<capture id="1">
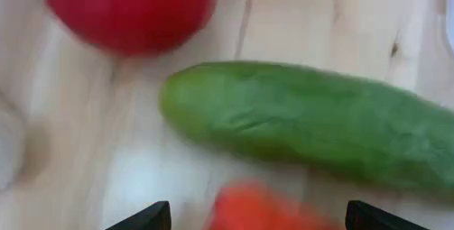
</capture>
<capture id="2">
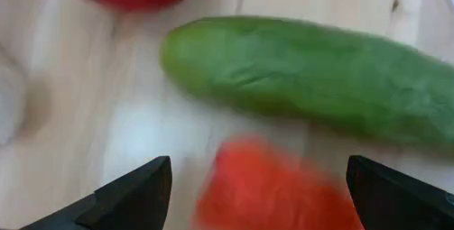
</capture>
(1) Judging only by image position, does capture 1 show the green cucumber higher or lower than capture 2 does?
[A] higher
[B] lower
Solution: [B]
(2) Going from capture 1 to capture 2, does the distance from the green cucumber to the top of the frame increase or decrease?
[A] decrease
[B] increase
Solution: [A]
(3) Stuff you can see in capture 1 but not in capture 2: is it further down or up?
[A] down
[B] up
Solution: [B]
